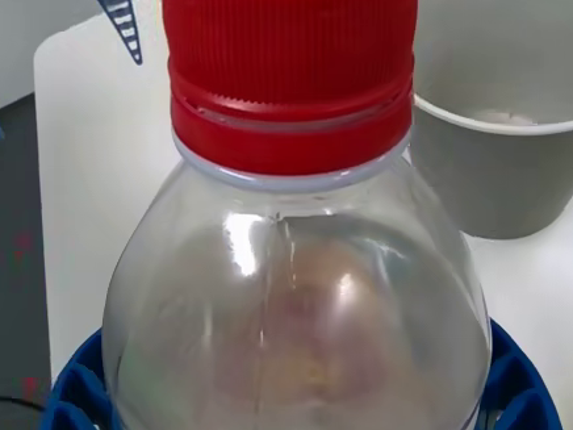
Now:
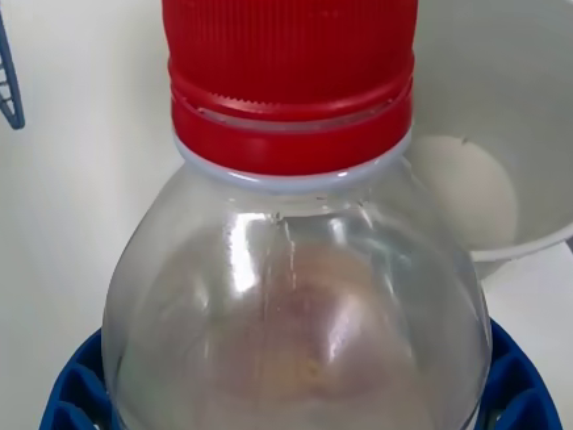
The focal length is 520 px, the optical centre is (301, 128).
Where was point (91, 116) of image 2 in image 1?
[157, 121]
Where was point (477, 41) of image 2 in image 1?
[518, 1]
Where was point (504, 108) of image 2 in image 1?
[546, 68]
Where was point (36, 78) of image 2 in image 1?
[103, 94]
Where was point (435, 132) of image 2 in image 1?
[482, 108]
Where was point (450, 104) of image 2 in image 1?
[494, 75]
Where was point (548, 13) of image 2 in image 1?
out of view
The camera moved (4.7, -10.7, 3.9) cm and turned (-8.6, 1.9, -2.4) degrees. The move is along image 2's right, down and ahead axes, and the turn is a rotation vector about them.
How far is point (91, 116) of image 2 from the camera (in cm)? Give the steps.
In image 1: (157, 121)
Lens distortion: small
Without the rotation = (157, 121) rotated by (8.6, -1.9, 2.4) degrees = (138, 35)
Parallax in y = 35 − 116 = -81 px
Pixels from centre = 35 − 128 = -93 px
Depth = (focal length × move down − pixels from centre × move ahead) / parallax = (520 × (-10.7) − (-93) × 3.9) / (-81) = (-5564 − (-362.7)) / (-81) = -5201.3 / (-81) = 64.2 cm
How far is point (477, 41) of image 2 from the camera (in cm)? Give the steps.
In image 1: (518, 1)
Lens distortion: small
Without the rotation = (518, 1) rotated by (8.6, -1.9, 2.4) degrees = (515, -74)
Parallax in y = -74 − 41 = -115 px
Pixels from centre = -74 − 128 = -202 px
Depth = (focal length × move down − pixels from centre × move ahead) / parallax = (520 × (-10.7) − (-202) × 3.9) / (-115) = (-5564 − (-787.8)) / (-115) = -4776.2 / (-115) = 41.5 cm
